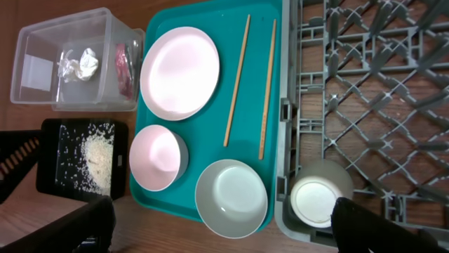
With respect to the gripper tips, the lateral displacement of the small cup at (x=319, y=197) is 10.2 centimetres right.
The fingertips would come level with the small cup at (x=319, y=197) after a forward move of 11.6 centimetres.
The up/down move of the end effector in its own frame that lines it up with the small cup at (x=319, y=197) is 9.7 centimetres down.
